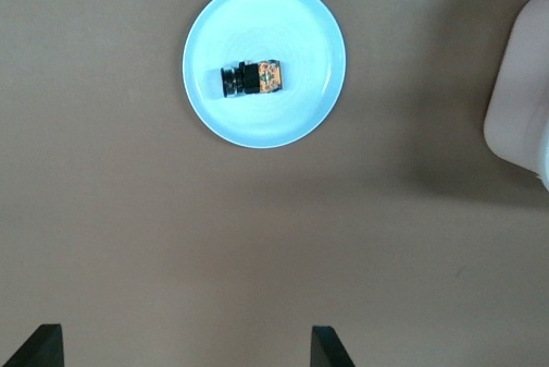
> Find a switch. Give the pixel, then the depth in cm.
x=251, y=81, 47.3 centimetres
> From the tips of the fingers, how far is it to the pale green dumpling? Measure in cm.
There isn't a pale green dumpling in this view.
